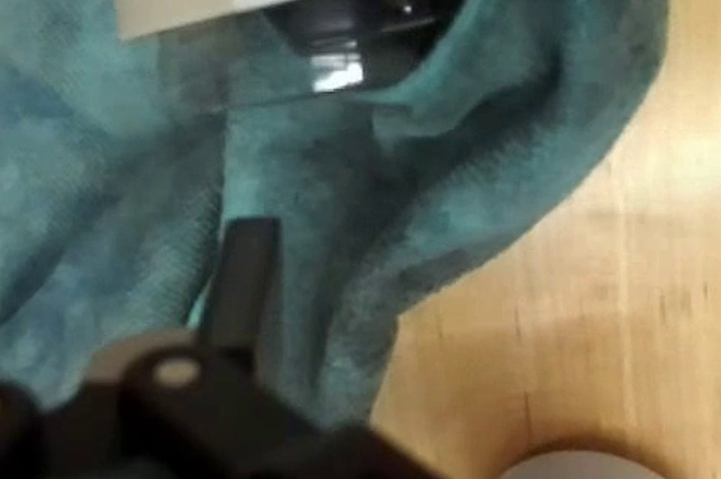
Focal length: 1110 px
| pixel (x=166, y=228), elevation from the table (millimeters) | 37 |
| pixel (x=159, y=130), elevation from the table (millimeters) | 21 |
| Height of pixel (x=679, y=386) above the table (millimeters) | 0 |
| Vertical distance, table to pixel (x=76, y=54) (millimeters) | 29 |
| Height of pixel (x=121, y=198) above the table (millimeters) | 28 |
